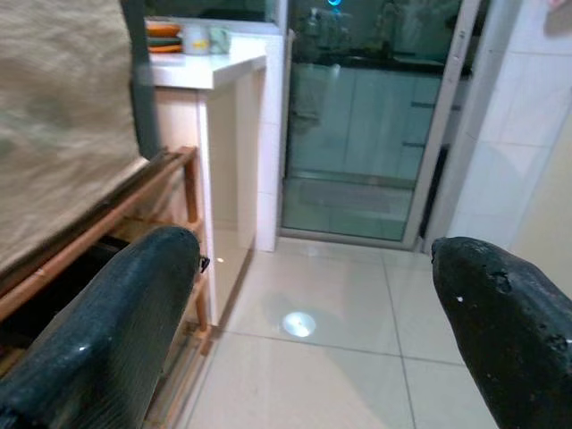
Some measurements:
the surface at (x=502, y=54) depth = 1.043 metres.
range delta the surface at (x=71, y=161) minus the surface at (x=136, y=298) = 0.371 metres.
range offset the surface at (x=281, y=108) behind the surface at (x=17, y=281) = 0.798 metres.
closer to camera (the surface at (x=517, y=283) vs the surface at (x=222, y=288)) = The surface at (x=517, y=283).
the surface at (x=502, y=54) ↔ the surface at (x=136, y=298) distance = 1.263 metres.
